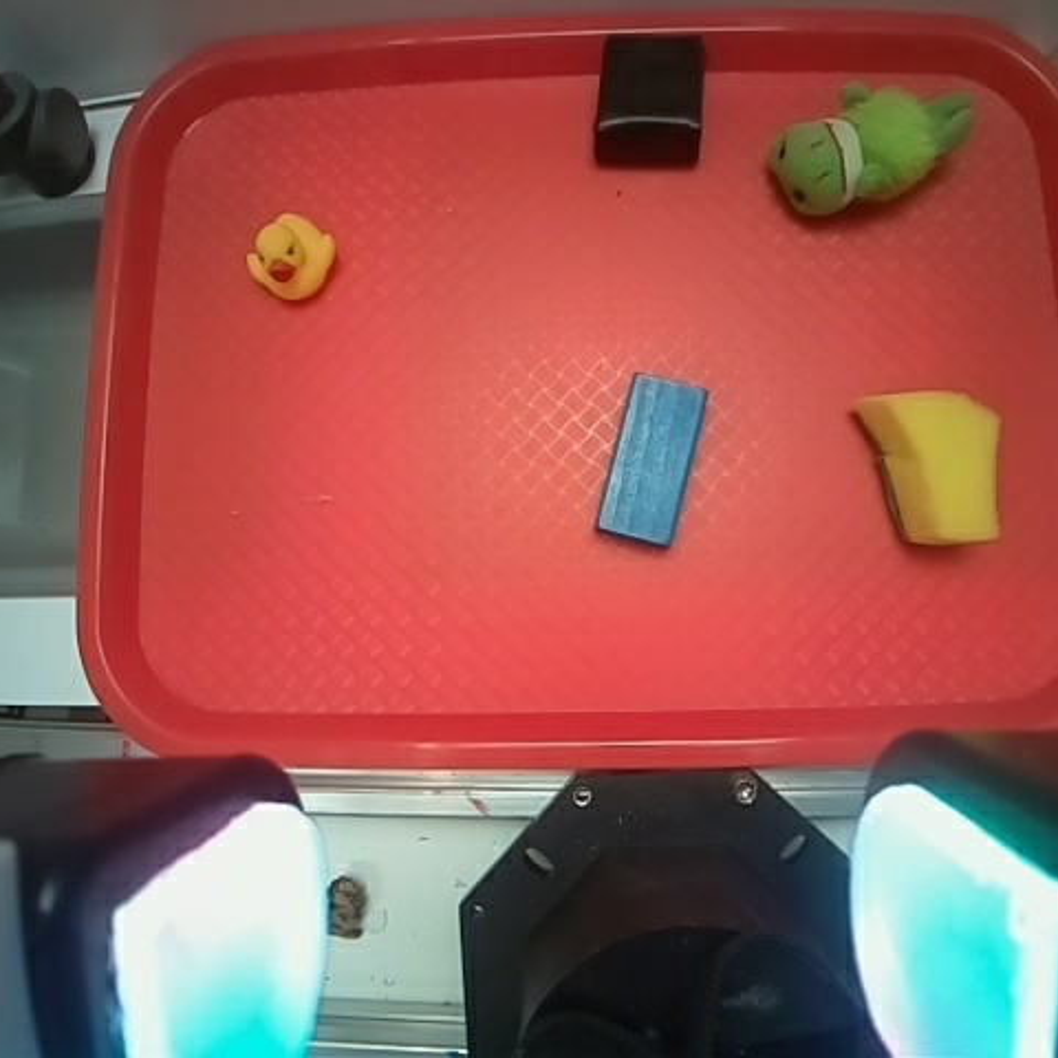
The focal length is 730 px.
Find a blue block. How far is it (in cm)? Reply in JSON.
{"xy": [651, 457], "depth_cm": 27.8}
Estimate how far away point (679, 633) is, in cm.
28.4
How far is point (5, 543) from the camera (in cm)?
33.2
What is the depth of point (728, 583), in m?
0.285
